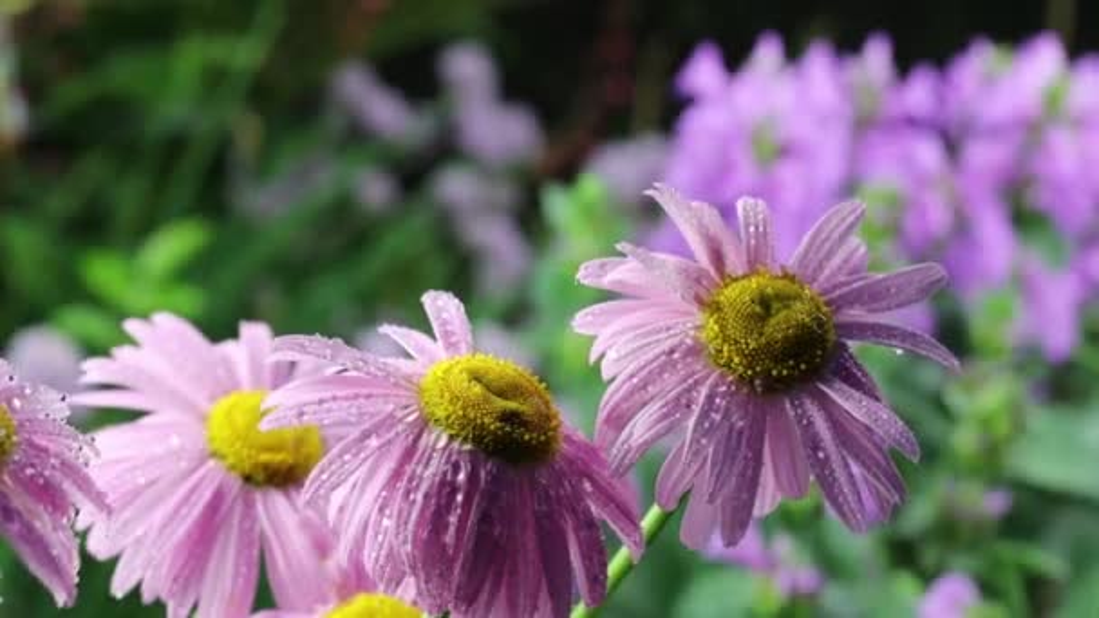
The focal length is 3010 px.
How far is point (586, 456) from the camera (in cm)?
51.7
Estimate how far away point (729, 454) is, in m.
0.508
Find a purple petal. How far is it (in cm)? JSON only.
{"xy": [828, 461], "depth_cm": 51.2}
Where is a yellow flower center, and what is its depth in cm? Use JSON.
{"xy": [492, 407], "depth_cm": 50.2}
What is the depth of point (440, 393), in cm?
50.6
